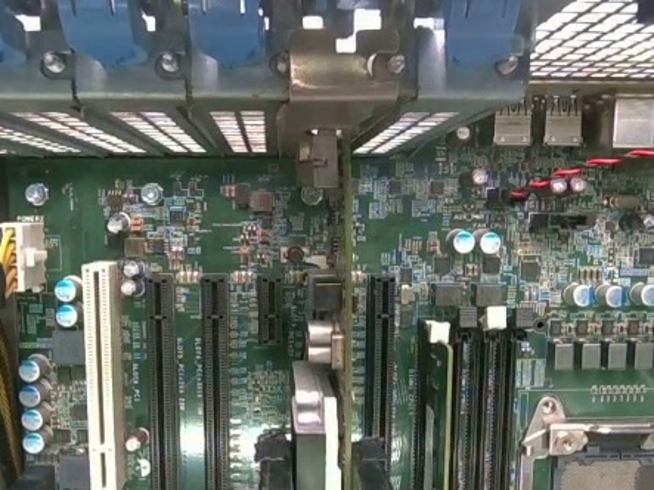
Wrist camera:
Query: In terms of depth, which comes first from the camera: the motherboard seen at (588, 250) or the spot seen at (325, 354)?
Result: spot seen at (325, 354)
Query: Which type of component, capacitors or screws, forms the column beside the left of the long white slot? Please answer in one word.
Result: Capacitors
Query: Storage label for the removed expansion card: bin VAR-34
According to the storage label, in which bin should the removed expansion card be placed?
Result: Bin VAR-34
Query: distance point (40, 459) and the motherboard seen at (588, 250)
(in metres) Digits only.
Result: 0.222
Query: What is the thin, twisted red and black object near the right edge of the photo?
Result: It is a twisted pair of electrical wires.
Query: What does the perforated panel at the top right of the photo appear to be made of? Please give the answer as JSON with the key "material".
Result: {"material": "metal"}
